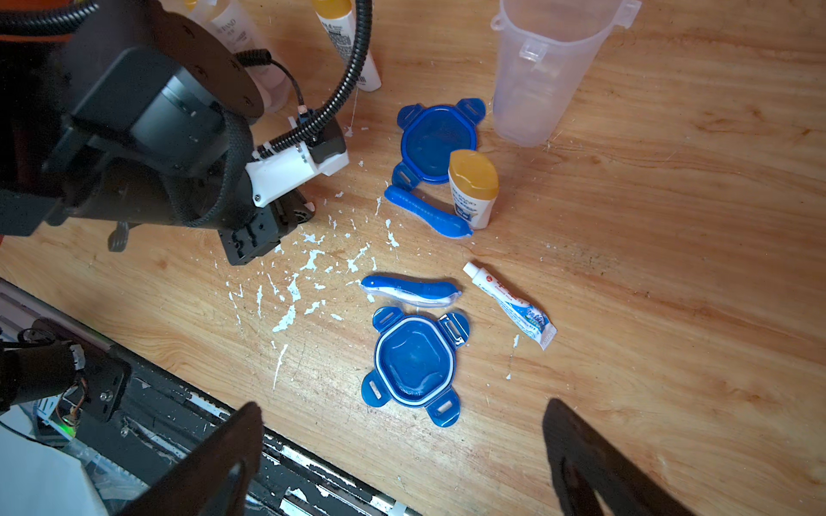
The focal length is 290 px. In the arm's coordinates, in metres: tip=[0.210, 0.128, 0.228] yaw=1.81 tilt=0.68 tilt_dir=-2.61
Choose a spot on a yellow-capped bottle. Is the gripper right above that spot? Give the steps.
Yellow-capped bottle: at (474, 187)
Spot straight below the gripper: (452, 343)
Error right in the picture ≈ 0.026 m
Error up in the picture ≈ 0.110 m
Picture right, in the arm's axes = (cos(yaw), sin(yaw)) = (cos(1.81), sin(1.81)) = (-0.237, 0.972)
Picture up, in the arm's axes = (-sin(yaw), cos(yaw)) = (-0.972, -0.237)
Move = error right × picture right + error up × picture up = 0.026 × (-0.237, 0.972) + 0.110 × (-0.972, -0.237) = (-0.113, -0.001) m
Target = tip + move = (0.210, 0.128) + (-0.113, -0.001) = (0.097, 0.127) m
Length of the move = √((-0.113)² + (-0.001)²) = 0.113 m
Lined up (within 0.02 m)? 0.113 ≥ 0.02, so no
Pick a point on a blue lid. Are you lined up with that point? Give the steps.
Blue lid: at (416, 357)
Spot straight below the gripper: (452, 343)
Error right in the picture ≈ -0.038 m
Error up in the picture ≈ -0.015 m
Picture right, in the arm's axes = (cos(yaw), sin(yaw)) = (cos(1.81), sin(1.81)) = (-0.237, 0.972)
Picture up, in the arm's axes = (-sin(yaw), cos(yaw)) = (-0.972, -0.237)
Move = error right × picture right + error up × picture up = -0.038 × (-0.237, 0.972) + (-0.015) × (-0.972, -0.237) = (0.024, -0.033) m
Target = tip + move = (0.210, 0.128) + (0.024, -0.033) = (0.234, 0.095) m
Length of the move = √(0.024² + (-0.033)²) = 0.041 m
Lined up (within 0.02 m)? 0.041 ≥ 0.02, so no
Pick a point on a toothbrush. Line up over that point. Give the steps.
Toothbrush: at (424, 216)
Spot straight below the gripper: (452, 343)
Error right in the picture ≈ -0.026 m
Error up in the picture ≈ 0.123 m
Picture right, in the arm's axes = (cos(yaw), sin(yaw)) = (cos(1.81), sin(1.81)) = (-0.237, 0.972)
Picture up, in the arm's axes = (-sin(yaw), cos(yaw)) = (-0.972, -0.237)
Move = error right × picture right + error up × picture up = -0.026 × (-0.237, 0.972) + 0.123 × (-0.972, -0.237) = (-0.113, -0.054) m
Target = tip + move = (0.210, 0.128) + (-0.113, -0.054) = (0.097, 0.074) m
Length of the move = √((-0.113)² + (-0.054)²) = 0.125 m
Lined up before the move (within 0.02 m)? 0.125 ≥ 0.02, so no
